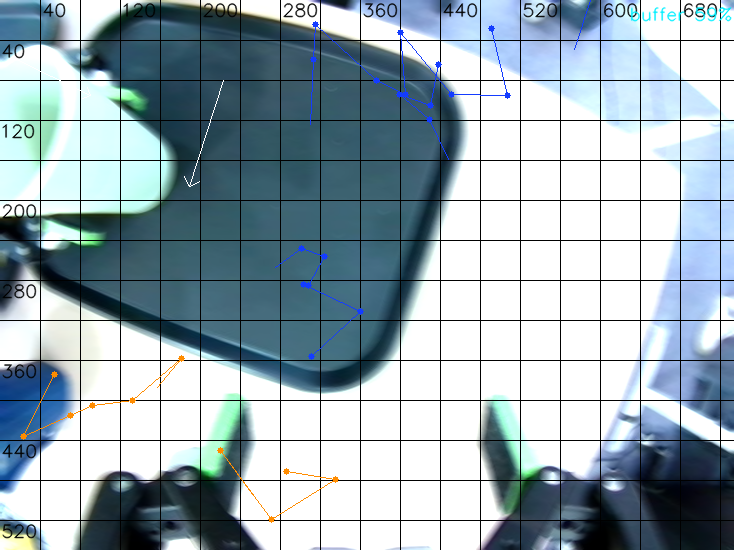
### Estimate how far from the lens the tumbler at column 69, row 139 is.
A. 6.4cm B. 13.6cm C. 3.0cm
B.

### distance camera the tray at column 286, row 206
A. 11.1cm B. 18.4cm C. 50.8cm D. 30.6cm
D.

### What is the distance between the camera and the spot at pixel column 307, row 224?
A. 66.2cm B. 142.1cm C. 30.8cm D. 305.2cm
C.

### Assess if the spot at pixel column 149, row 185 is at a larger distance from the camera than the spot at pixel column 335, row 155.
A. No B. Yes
A.

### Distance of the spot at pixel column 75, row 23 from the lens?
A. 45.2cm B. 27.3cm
B.

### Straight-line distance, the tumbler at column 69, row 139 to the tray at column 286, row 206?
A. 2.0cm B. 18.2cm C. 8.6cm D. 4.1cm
B.

